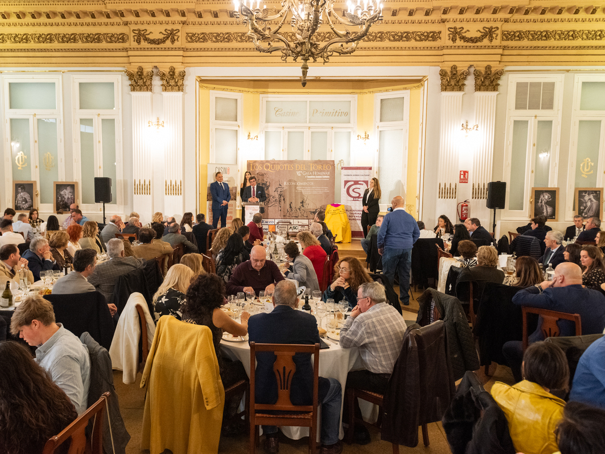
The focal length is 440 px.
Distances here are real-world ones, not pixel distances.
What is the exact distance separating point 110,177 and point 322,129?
18.9 ft

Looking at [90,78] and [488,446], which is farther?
[90,78]

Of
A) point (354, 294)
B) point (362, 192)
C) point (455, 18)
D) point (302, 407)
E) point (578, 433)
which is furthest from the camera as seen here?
point (362, 192)

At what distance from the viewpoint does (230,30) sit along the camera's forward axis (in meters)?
10.3

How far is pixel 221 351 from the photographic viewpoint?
337 cm

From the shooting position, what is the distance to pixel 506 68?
10146 mm

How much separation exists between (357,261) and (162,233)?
12.2 feet

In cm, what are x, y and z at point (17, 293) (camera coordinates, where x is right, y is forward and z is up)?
(-270, 415, -63)

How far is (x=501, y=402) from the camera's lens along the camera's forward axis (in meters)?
2.08

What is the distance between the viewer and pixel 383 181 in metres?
12.1

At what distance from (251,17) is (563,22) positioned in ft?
26.9

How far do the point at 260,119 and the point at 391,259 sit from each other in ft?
22.7

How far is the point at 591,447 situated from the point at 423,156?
381 inches

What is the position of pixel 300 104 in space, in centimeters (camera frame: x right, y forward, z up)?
(-6, 1248, 346)

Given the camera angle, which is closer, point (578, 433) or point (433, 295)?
point (578, 433)

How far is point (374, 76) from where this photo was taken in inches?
408

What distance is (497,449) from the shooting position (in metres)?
1.95

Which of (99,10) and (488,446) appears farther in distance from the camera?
(99,10)

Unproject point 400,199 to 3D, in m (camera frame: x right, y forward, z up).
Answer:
(1.57, 7.12, 0.44)

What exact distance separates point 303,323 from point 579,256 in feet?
11.5

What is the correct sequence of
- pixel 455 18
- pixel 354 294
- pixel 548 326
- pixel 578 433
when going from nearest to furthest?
1. pixel 578 433
2. pixel 548 326
3. pixel 354 294
4. pixel 455 18

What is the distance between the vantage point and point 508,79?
10.2 metres

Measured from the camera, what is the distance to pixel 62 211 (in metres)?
10.9
